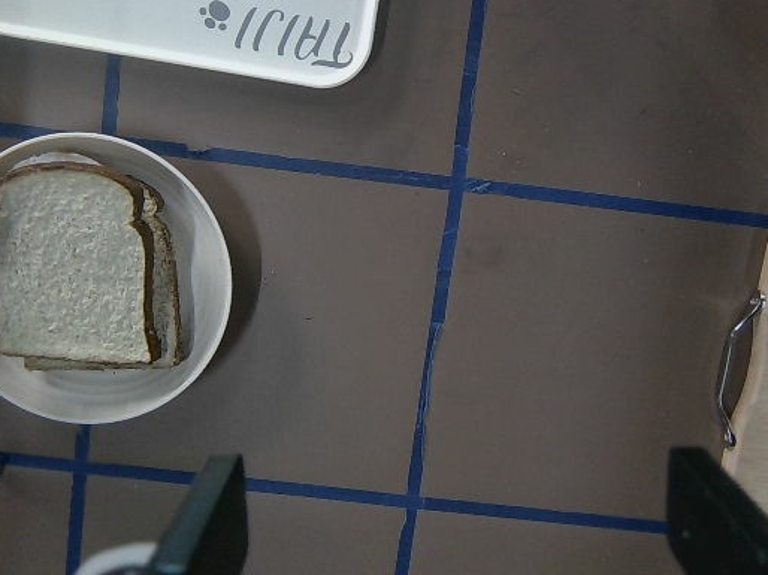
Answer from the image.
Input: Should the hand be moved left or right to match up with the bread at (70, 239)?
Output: From what I can see, left.
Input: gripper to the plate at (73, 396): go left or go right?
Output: Left for the plate at (73, 396).
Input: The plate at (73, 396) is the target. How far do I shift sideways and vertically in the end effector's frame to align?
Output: Shift 9.5 inches left and 4.1 inches down.
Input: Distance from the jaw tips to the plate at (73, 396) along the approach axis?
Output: The plate at (73, 396): 12.4 inches.
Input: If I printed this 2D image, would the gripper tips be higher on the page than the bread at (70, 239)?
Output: No.
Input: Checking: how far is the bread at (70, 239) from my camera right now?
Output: I'd say 17.3 inches.
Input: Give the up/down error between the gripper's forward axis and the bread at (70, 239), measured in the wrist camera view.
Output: Just 0.5 inches up.
